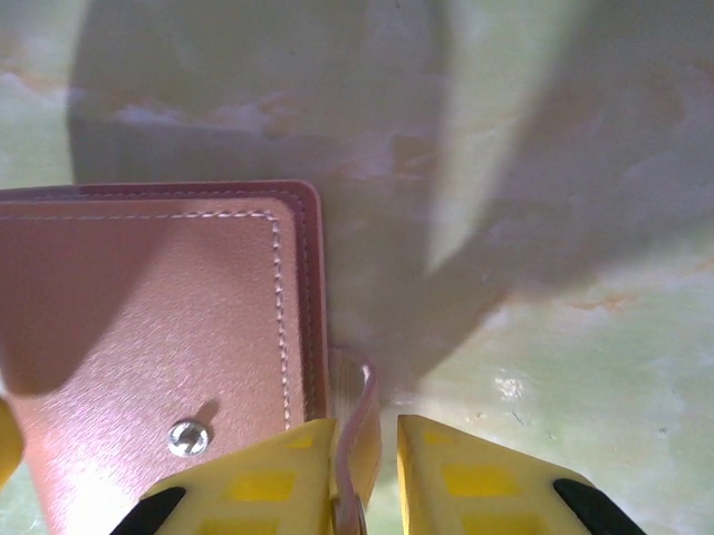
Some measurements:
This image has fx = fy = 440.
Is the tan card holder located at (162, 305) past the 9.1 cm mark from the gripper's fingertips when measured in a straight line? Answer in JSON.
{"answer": false}

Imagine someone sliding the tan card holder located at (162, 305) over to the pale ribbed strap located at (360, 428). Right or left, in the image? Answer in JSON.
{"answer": "right"}

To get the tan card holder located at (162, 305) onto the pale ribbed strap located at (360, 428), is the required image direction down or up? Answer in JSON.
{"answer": "down"}

